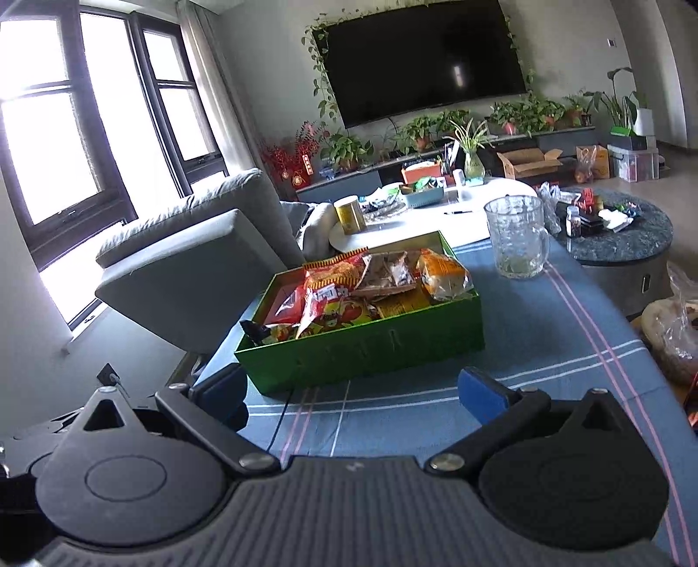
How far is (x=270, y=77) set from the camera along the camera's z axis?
2.140 meters

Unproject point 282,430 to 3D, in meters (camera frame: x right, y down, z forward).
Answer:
(-0.072, 0.143, 0.309)

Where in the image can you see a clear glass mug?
(517, 238)

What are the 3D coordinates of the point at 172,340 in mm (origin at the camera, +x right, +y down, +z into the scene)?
(-584, 159, 935)

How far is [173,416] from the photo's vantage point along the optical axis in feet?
0.229

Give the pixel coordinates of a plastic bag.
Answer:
[672,323]

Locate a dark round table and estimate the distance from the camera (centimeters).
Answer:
[620, 244], 66.0 centimeters

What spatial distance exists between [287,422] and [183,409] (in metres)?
0.268

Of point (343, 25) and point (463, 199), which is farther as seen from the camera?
point (343, 25)

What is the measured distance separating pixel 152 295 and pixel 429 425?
752mm

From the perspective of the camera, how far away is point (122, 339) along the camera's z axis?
40.82 inches

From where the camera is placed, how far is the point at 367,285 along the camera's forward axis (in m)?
0.364

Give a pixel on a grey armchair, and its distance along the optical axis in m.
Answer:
(196, 262), 0.657 m

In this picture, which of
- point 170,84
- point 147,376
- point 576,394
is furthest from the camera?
point 170,84

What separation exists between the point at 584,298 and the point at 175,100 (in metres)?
2.448

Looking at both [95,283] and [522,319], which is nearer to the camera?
[522,319]

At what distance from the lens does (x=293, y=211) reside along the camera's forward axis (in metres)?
0.962

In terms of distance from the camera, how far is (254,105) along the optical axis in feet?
7.424

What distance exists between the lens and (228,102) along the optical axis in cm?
198.8

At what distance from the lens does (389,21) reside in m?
1.840

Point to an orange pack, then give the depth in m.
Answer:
(443, 273), 0.309 m

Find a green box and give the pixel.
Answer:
(362, 349)

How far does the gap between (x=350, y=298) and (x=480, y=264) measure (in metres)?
0.232
